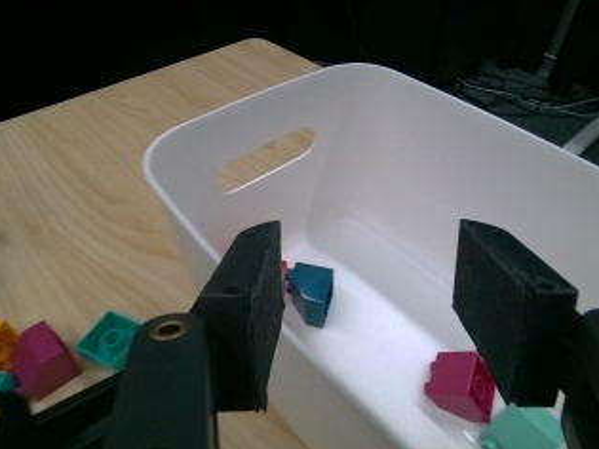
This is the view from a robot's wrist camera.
1. distance camera the spot at column 145, row 246
Use centimeters.
37.0
2. distance camera the spot at column 379, row 61
Use centimeters.
161.1
3. distance camera the spot at column 461, row 94
Use centimeters.
189.7
4. distance camera the spot at column 8, row 373
Use centimeters.
27.4
5. distance camera the spot at column 253, row 164
Use centimeters.
44.6
